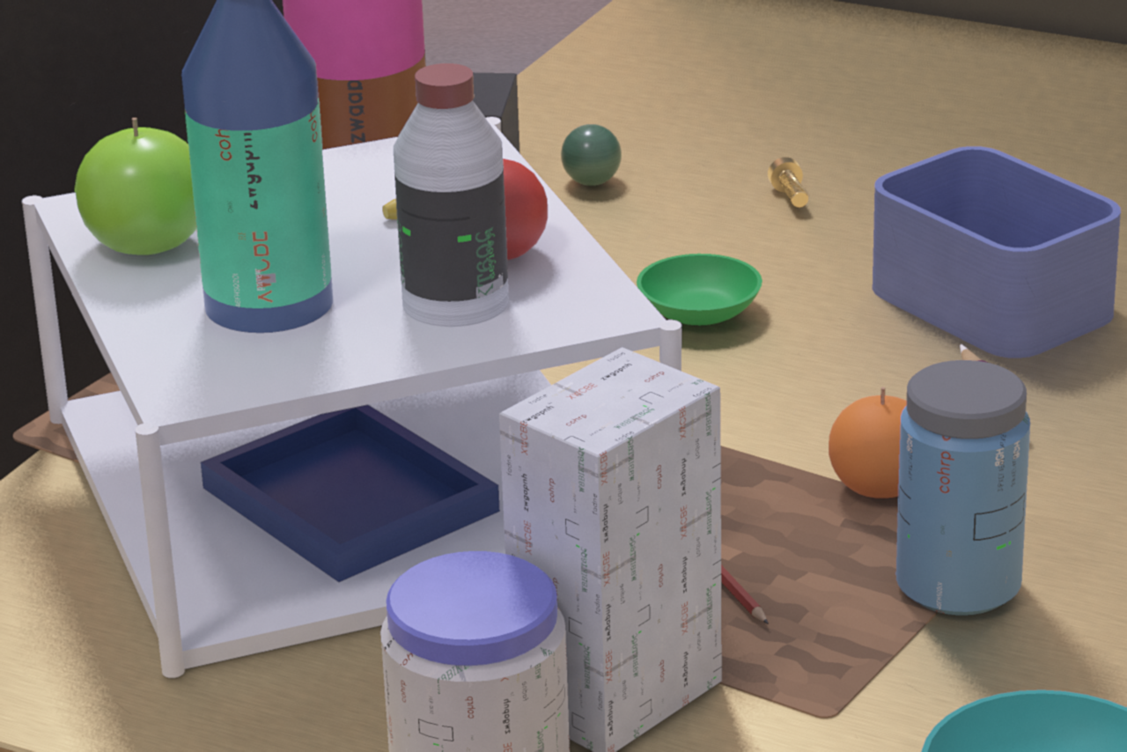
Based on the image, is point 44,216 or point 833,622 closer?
point 833,622

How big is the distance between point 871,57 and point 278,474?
749 mm

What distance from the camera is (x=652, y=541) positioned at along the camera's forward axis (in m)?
1.442

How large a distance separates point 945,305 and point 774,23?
529mm

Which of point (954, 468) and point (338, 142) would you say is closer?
point (954, 468)

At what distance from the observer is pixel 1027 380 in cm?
180.3

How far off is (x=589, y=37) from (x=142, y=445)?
91.3 centimetres

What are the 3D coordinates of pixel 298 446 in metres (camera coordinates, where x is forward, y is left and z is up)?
(1.718, 0.154, -0.041)

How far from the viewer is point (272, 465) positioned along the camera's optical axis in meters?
1.708

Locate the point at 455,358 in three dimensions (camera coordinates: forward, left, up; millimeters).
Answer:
(1536, 56, 9)

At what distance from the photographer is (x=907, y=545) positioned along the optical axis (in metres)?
1.570

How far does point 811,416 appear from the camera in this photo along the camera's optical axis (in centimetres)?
177.1

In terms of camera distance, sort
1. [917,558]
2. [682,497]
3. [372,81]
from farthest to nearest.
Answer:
[372,81] > [917,558] > [682,497]

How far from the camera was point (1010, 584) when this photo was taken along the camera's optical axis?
5.156 feet

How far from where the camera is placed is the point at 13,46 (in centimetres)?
211.7

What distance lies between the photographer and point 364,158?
176.2 centimetres

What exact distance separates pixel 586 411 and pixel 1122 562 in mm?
363

